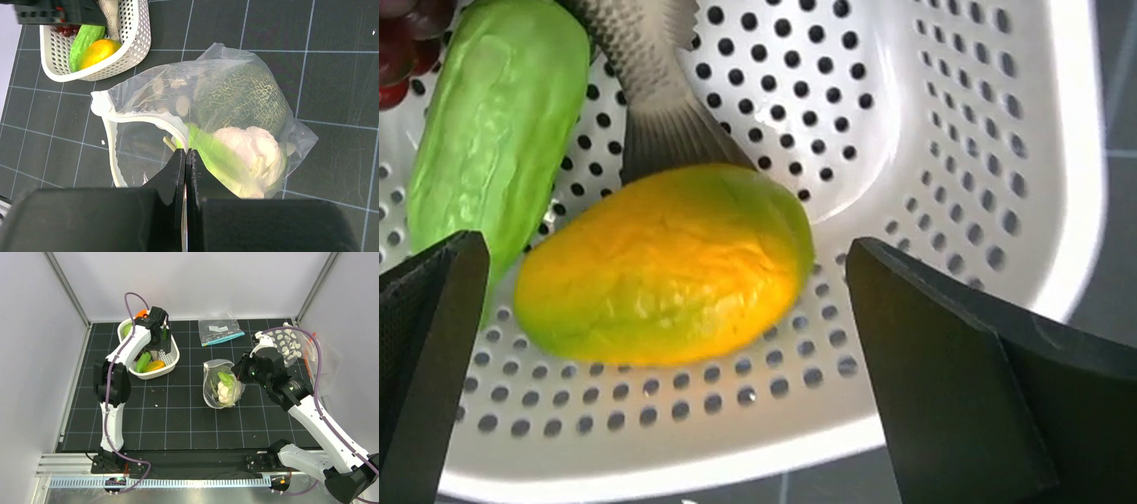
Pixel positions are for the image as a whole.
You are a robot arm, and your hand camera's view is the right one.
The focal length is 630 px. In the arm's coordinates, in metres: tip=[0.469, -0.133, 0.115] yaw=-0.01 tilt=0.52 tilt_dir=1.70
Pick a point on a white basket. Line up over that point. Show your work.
White basket: at (1063, 102)
Spot straight below the gripper: (688, 138)
Offset right in the image ≈ 0.089 m
Offset up in the image ≈ 0.035 m
Image right, in the arm's axes = (cos(yaw), sin(yaw)) = (cos(-0.01), sin(-0.01)) = (1.000, -0.010)
Image up, in the arm's axes = (-sin(yaw), cos(yaw)) = (0.010, 1.000)
Move = offset right · image right + offset up · image up = 0.089 · (1.000, -0.010) + 0.035 · (0.010, 1.000) = (0.089, 0.034) m
New position = tip + move = (0.469, -0.133) + (0.089, 0.034) = (0.558, -0.099) m
Length of the move = √(0.089² + 0.034²) = 0.095 m
Already lined up (within 0.02 m)? 0.095 ≥ 0.02, so no
